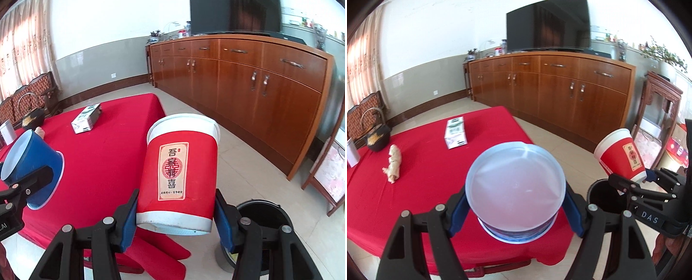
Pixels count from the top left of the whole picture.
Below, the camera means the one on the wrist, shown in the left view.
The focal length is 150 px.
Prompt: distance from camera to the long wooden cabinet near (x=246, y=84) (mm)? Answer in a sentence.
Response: The long wooden cabinet near (x=246, y=84) appears at a camera distance of 829 mm.

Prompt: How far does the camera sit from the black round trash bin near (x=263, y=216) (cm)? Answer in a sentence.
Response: The camera is separated from the black round trash bin near (x=263, y=216) by 38.7 cm.

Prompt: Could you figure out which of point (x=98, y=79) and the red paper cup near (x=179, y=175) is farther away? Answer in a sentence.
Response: When point (x=98, y=79) and the red paper cup near (x=179, y=175) are compared by camera distance, the farther is point (x=98, y=79).

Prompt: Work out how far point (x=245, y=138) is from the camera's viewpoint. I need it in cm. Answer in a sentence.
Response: Relative to the camera, point (x=245, y=138) sits at a depth of 100.4 cm.

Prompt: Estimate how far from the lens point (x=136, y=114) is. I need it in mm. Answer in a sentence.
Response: Point (x=136, y=114) is at a depth of 425 mm.

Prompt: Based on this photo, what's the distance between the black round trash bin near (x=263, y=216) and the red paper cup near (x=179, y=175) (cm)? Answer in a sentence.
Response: The 3D distance between the black round trash bin near (x=263, y=216) and the red paper cup near (x=179, y=175) comes to 49.1 cm.

